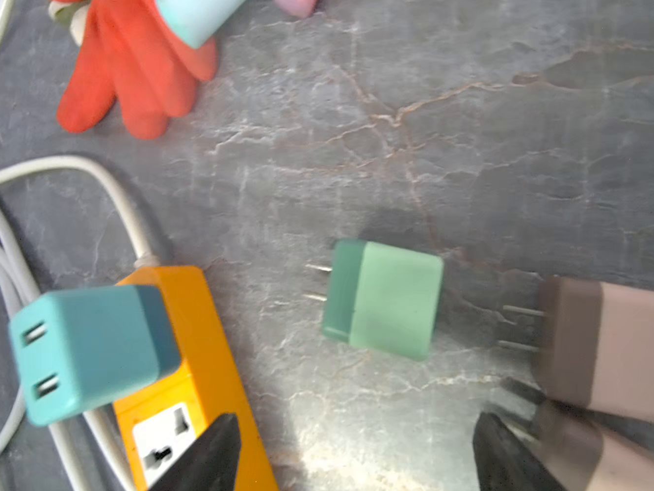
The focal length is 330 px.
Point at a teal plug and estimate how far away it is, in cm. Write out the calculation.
Location: (93, 343)
Endpoints: (72, 289), (110, 402)
Apparent span = √((110 - 72)² + (402 - 289)²) = 119 px
Actual span ≈ 4.1 cm
Depth = focal length × actual span / apparent span = 330 × 4.1 / 119 = 11.4 cm
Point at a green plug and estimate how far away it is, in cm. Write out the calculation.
Location: (384, 288)
Endpoints: (328, 287), (437, 309)
Apparent span = √((437 - 328)² + (309 - 287)²) = 111 px
Actual span ≈ 4.5 cm
Depth = focal length × actual span / apparent span = 330 × 4.5 / 111 = 13.4 cm
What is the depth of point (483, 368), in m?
0.147
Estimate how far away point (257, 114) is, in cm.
18.7
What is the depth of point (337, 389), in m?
0.164
